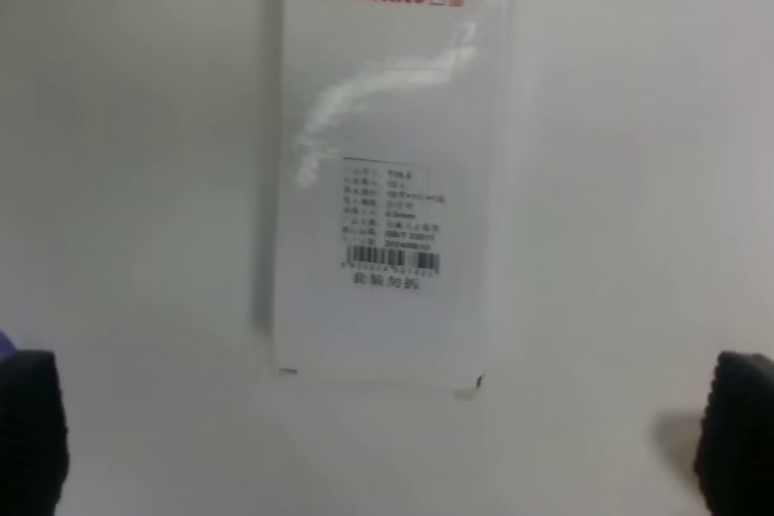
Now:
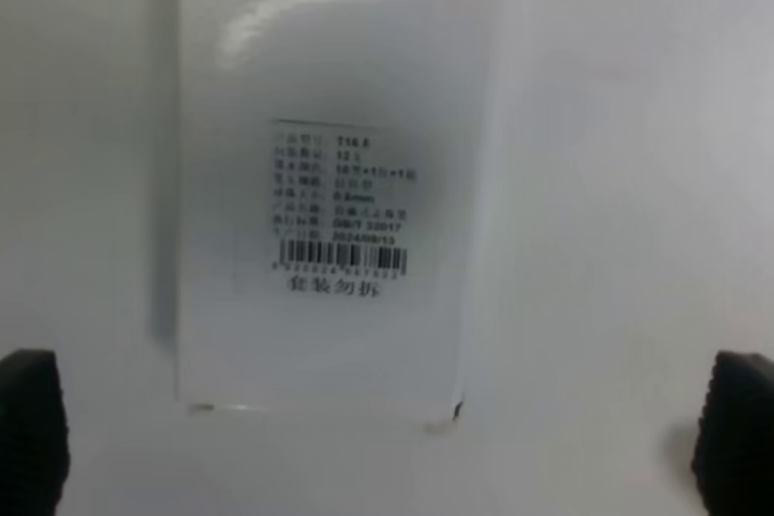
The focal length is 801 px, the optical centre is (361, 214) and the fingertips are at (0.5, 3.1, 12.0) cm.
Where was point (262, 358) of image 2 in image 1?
[332, 334]
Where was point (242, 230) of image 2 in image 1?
[320, 237]
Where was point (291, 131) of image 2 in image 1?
[356, 166]
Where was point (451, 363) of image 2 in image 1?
[473, 342]
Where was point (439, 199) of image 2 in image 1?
[462, 217]
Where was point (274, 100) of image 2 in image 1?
[344, 143]
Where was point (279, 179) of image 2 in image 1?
[347, 200]
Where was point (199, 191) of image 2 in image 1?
[290, 207]
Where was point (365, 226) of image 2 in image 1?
[408, 236]
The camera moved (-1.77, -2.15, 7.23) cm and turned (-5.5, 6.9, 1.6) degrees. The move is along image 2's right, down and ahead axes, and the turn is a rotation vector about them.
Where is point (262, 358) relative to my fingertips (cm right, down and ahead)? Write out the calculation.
Same point in image 1: (332, 334)
Lens distortion: small
Without the rotation = (332, 334) rotated by (5.5, -6.9, -1.6) degrees = (238, 259)
Disparity in y = 259 − 358 = -99 px
Pixels from centre = 259 − 214 = 45 px
Depth = (focal length × move down − pixels from centre × move ahead) / disparity = (801 × (-2.15) − 45 × 7.23) / (-99) = (-1722.15 − 325.35) / (-99) = -2047.5 / (-99) = 20.7 cm
Right of the camera = (x − centre x) × depth / focal length = (262 − 361) × 20.7 / 801 = -2.6 cm
Down from the camera = (y − centre y) × depth / focal length = (358 − 214) × 20.7 / 801 = 3.7 cm
Offset = (right, down, depth) − fingertips = (-2.6, 3.7, 20.7) − (0.5, 3.1, 12.0) = (-3.1, 0.6, 8.7) cm
Is that point where the fingertips would close? no
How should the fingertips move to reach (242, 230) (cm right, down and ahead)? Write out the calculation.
Same point in image 1: (320, 237)
Lens distortion: small
Without the rotation = (320, 237) rotated by (5.5, -6.9, -1.6) degrees = (222, 162)
Disparity in y = 162 − 230 = -68 px
Pixels from centre = 162 − 214 = -52 px
Depth = (focal length × move down − pixels from centre × move ahead) / disparity = (801 × (-2.15) − (-52) × 7.23) / (-68) = (-1722.15 − (-375.96)) / (-68) = -1346.19 / (-68) = 19.8 cm
Right of the camera = (x − centre x) × depth / focal length = (242 − 361) × 19.8 / 801 = -2.9 cm
Down from the camera = (y − centre y) × depth / focal length = (230 − 214) × 19.8 / 801 = 0.4 cm
Offset = (right, down, depth) − fingertips = (-2.9, 0.4, 19.8) − (0.5, 3.1, 12.0) = (-3.4, -2.7, 7.8) cm
Is that point where the fingertips would close? no
